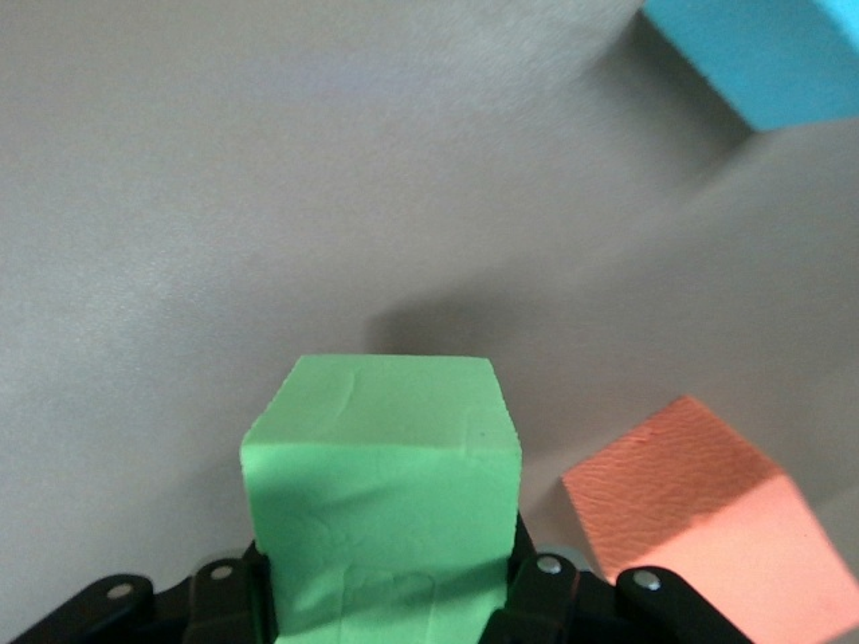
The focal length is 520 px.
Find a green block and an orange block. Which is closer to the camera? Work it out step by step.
Green block: at (383, 459), depth ≈ 10.7 cm
Orange block: at (681, 495), depth ≈ 16.5 cm
Depths: 10.7 < 16.5
Answer: green block
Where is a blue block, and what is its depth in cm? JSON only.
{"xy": [780, 59], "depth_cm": 14.0}
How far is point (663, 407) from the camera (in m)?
0.205
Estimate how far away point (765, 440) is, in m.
0.208
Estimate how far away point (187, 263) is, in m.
0.188
